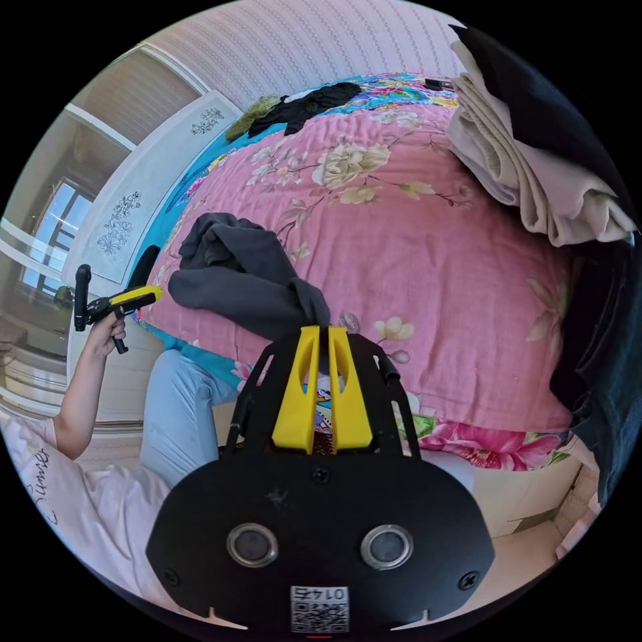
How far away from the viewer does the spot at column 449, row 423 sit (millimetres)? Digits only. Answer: 174
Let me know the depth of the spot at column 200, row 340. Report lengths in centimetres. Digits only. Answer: 34.5
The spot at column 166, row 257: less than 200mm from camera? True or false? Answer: false
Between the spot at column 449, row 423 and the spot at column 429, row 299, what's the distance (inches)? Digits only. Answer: 5.8
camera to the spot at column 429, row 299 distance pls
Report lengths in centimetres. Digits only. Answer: 19.2
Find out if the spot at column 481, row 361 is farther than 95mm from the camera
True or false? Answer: true
